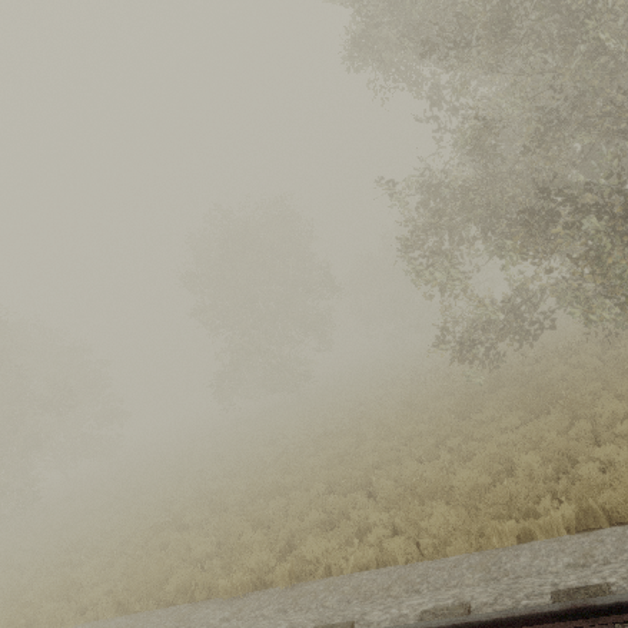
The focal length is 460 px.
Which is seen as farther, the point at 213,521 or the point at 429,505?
the point at 213,521

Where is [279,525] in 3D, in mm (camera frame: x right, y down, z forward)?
(-733, 4769, 10003)

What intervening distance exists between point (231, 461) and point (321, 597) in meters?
14.9

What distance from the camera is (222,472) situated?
1820 cm

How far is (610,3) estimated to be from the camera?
7.82 metres

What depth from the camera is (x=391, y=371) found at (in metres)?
30.8

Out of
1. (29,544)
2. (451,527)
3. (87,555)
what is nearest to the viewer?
(451,527)

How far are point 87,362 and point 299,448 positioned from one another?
29507 mm

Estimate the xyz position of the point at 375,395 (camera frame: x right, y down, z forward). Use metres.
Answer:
(3.36, 4.42, 23.83)

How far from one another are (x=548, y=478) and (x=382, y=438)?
23.2ft

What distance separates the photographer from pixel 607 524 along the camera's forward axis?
573cm

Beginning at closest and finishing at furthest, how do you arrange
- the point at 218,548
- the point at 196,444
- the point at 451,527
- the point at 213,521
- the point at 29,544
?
1. the point at 451,527
2. the point at 218,548
3. the point at 213,521
4. the point at 29,544
5. the point at 196,444

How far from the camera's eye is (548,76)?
10.1 meters

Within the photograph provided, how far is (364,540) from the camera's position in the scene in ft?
25.2

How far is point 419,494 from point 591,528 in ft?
10.7

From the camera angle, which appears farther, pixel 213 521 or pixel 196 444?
pixel 196 444

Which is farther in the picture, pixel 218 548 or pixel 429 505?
pixel 218 548

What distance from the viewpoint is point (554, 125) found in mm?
9860

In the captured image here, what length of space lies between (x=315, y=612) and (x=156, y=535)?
8037 mm

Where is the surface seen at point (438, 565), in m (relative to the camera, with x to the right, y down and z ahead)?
(1.69, 3.42, 5.75)

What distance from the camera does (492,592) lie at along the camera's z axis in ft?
14.9
